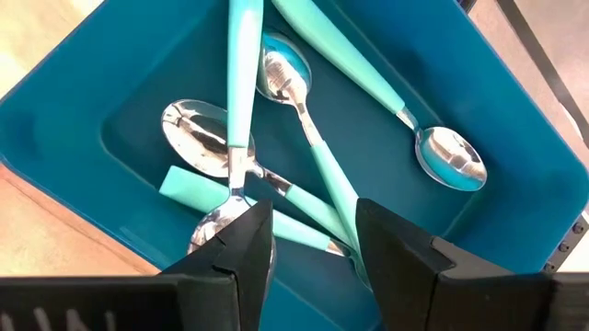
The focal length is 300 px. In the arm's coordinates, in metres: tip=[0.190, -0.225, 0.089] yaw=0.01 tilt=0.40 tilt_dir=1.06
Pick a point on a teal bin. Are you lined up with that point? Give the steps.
Teal bin: pixel (83, 119)
Spot straight below the gripper: (283, 191)
Error right in the picture: about -0.109 m
Error up in the picture: about 0.041 m
Picture right, in the arm's axes = (cos(yaw), sin(yaw)) = (cos(0.01), sin(0.01)) = (1.000, 0.010)
Picture up, in the arm's axes = (-sin(yaw), cos(yaw)) = (-0.010, 1.000)
Move = error right * picture right + error up * picture up = -0.109 * (1.000, 0.010) + 0.041 * (-0.010, 1.000) = (-0.109, 0.040) m
Goal = tip + move = (0.190, -0.225) + (-0.109, 0.040) = (0.081, -0.185) m
Distance to move = sqrt((-0.109)^2 + 0.040^2) = 0.116 m
Lined up (within 0.02 m)? 0.116 >= 0.02, so no
